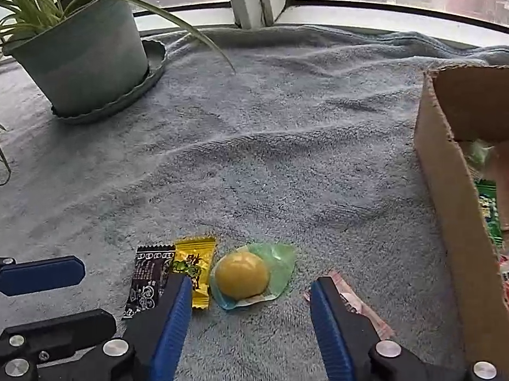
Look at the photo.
### Which direction of camera yaw, right or left, would take the potted plant farther from the middle of the image?
Right

### Say someone nudges the potted plant straight away from the middle of the picture. Would it slide left or right?
Left

### If you index the photo as a matrix with rows counted from the top, does the yellow sweet sit in a later row than the potted plant?
Yes

### Which wording, farther from or closer to, turns 'the yellow sweet is ___ the lens than the potted plant' into a correct statement?
Closer to

